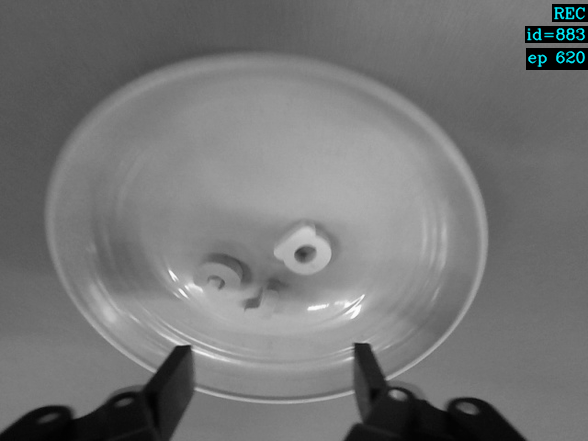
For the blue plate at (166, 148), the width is 189 mm.
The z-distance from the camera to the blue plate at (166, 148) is 156 mm.
